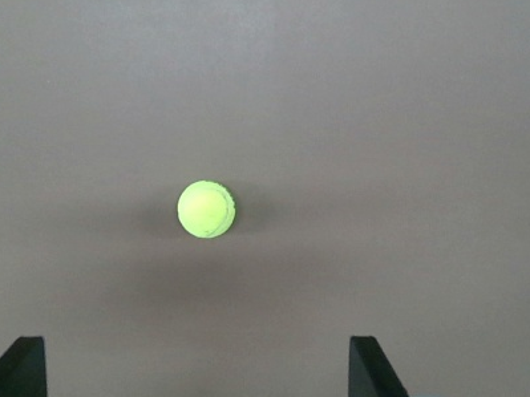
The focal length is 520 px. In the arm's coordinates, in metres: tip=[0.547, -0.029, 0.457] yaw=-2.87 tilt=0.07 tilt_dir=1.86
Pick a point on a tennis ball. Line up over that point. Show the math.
Tennis ball: at (205, 205)
Where the gripper would land: (222, 143)
Error right in the image ≈ -0.019 m
Error up in the image ≈ -0.062 m
Image right, in the arm's axes = (cos(yaw), sin(yaw)) = (cos(-2.87), sin(-2.87)) = (-0.963, -0.268)
Image up, in the arm's axes = (-sin(yaw), cos(yaw)) = (0.268, -0.963)
Move = error right · image right + error up · image up = -0.019 · (-0.963, -0.268) + (-0.062) · (0.268, -0.963) = (0.002, 0.065) m
New position = tip + move = (0.547, -0.029) + (0.002, 0.065) = (0.549, 0.036) m
Distance to move = √(0.002² + 0.065²) = 0.065 m
Lined up to begin with (within 0.02 m)? 0.065 ≥ 0.02, so no
